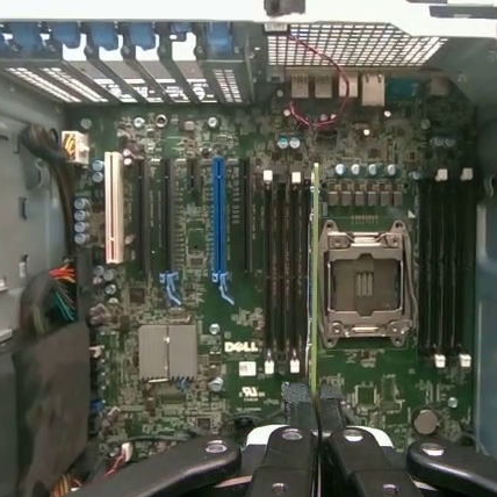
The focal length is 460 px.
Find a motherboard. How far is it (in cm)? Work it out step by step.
Pixel: (271, 251)
Edge pixels: (92, 280), (472, 261)
Size in the image = √((472 - 92)² + (280 - 261)²) = 380 px
Actual size ≈ 30.8 cm
Depth = focal length × actual size / size in the image = 460 × 30.8 / 380 = 37.3 cm
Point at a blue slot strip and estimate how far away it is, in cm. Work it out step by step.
Pixel: (64, 31)
Edge pixels: (51, 35), (80, 35)
Size in the image = 80 - 51 = 29 px
Actual size ≈ 1.6 cm
Depth = focal length × actual size / size in the image = 460 × 1.6 / 29 = 25.4 cm
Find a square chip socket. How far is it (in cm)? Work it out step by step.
Pixel: (366, 287)
Edge pixels: (366, 232), (366, 337)
Size in the image = 337 - 232 = 105 px
Actual size ≈ 8.5 cm
Depth = focal length × actual size / size in the image = 460 × 8.5 / 105 = 37.2 cm
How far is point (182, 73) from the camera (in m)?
0.288
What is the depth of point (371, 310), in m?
0.374
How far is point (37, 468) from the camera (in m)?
0.274
